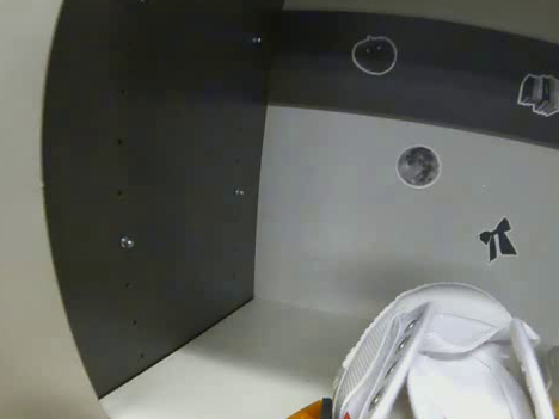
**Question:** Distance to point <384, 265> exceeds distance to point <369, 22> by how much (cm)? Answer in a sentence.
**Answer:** Taking point <369, 22> as the reference, point <384, 265> is farther away by 6.5 centimetres.

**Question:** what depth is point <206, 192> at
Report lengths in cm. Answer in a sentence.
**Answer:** From the viewpoint of this photo, point <206, 192> is 29.6 centimetres away.

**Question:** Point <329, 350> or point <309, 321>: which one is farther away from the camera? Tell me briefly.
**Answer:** For point <329, 350> versus point <309, 321>, the deeper object is point <309, 321>.

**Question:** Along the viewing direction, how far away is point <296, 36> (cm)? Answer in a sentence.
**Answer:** The distance between the camera and point <296, 36> comes out to 32.2 centimetres.

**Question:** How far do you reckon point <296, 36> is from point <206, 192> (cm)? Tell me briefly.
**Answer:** The estimated distance from point <206, 192> to point <296, 36> is 18.2 centimetres.

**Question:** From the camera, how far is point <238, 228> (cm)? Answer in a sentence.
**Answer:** From where the picture was taken, point <238, 228> is about 36.2 centimetres away.

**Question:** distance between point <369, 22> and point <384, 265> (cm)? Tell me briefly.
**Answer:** The straight-line distance between point <369, 22> and point <384, 265> is 26.2 centimetres.

